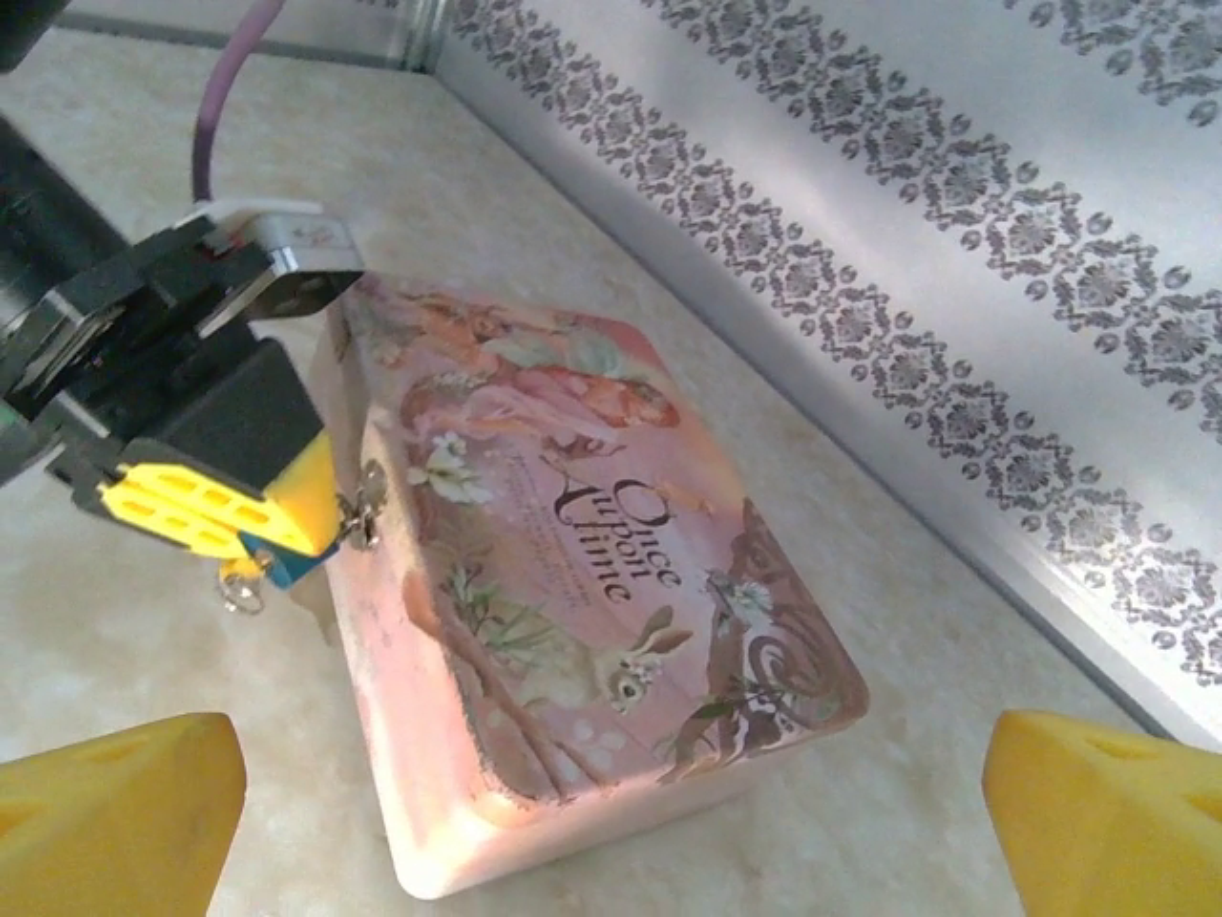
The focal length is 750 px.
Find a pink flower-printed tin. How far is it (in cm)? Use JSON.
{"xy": [587, 640], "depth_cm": 26.1}
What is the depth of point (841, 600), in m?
0.481
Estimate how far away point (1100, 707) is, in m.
0.525
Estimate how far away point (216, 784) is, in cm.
8.9
